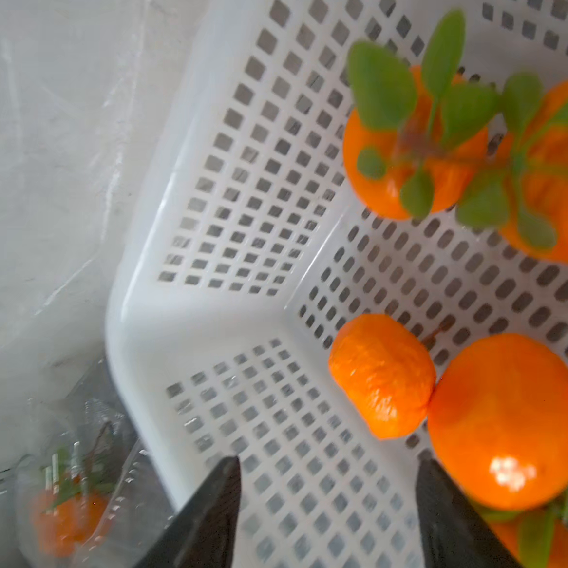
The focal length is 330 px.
Lateral offset direction of the orange at 503,411 relative to the TCP: left or right?
Options: right | left
Answer:
right
how far left-right is the white basket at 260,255 relative to the hand
Options: right by 46 mm | left by 46 mm
Answer:
left by 46 mm
In the end effector frame, what up/down move lines me up with the white basket, in mm?
Answer:
Up by 14 mm
